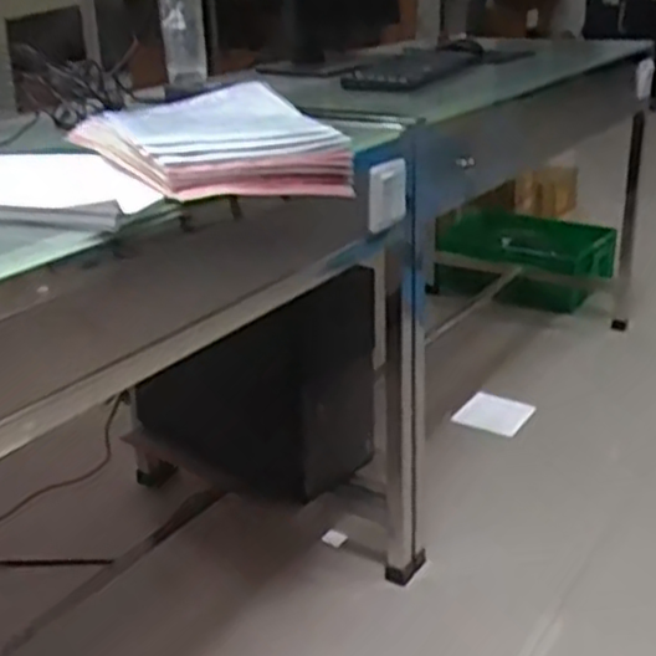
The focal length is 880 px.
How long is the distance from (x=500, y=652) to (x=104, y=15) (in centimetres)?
111.9

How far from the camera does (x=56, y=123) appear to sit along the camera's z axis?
3.892 ft

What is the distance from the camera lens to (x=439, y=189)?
4.114 ft

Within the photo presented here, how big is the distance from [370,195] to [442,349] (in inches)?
41.82

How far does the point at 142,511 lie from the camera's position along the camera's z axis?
1548 millimetres

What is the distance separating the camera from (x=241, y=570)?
4.500 ft

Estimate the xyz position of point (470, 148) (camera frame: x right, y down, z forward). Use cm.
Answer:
(20.6, -26.0, 126.9)

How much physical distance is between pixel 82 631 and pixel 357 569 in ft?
1.376

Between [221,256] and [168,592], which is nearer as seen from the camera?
[221,256]

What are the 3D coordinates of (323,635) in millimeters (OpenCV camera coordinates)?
(-6, 419, 1214)

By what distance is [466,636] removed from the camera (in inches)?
50.02

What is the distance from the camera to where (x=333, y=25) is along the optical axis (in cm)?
166.8

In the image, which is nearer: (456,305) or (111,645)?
(111,645)

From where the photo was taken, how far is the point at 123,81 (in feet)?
4.361

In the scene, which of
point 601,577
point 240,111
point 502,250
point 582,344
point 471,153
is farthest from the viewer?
point 502,250

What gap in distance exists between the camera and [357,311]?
135.3 centimetres

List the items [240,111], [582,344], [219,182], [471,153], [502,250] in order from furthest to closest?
1. [502,250]
2. [582,344]
3. [471,153]
4. [240,111]
5. [219,182]

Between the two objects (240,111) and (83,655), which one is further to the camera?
(83,655)

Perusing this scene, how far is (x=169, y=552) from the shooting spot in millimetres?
1351

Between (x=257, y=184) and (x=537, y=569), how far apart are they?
886 mm

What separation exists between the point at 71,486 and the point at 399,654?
674mm

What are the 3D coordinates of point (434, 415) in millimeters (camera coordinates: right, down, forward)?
(249, 205, 2075)

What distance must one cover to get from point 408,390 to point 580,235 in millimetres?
1308
